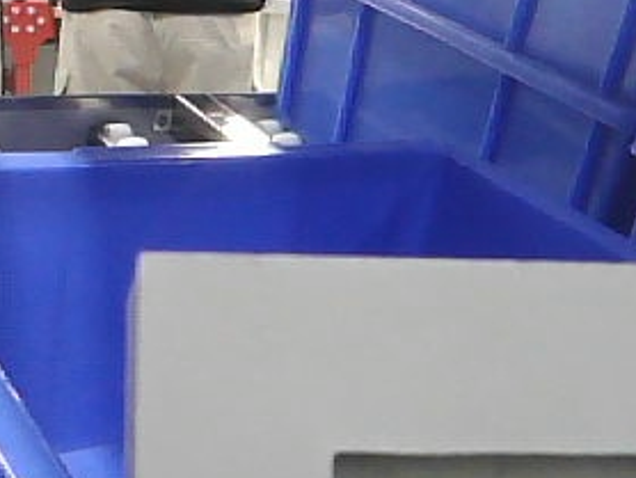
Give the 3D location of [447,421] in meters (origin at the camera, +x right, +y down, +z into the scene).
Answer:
(0.012, 0.018, 0.109)

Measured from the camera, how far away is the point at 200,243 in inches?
22.89

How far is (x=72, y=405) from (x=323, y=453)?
1.601ft

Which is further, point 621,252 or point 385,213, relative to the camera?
point 385,213

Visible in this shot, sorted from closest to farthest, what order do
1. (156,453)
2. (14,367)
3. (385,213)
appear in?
(156,453), (14,367), (385,213)

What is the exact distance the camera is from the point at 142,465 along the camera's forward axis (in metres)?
0.104

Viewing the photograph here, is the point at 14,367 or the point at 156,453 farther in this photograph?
the point at 14,367

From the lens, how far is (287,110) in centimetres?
112.4

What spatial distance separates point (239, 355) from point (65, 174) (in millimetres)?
431

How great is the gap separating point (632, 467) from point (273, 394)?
0.043 m

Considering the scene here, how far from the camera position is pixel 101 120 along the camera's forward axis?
110.4cm

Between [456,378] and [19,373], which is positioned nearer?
[456,378]

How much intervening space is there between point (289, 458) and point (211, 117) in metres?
1.027

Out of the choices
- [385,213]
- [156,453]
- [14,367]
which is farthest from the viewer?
[385,213]

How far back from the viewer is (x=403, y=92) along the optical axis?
3.179 ft

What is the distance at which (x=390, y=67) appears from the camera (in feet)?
3.209

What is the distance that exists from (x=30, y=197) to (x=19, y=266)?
0.114ft

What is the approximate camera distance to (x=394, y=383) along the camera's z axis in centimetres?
10.8

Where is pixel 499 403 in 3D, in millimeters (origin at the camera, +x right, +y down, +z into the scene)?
(17, 16, 110)

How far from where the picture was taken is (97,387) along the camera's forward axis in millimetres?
578

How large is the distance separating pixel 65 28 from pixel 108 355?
124.2 centimetres

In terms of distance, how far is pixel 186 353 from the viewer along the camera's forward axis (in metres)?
0.105

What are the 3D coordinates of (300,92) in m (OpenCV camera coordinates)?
(-0.018, -0.141, 1.100)
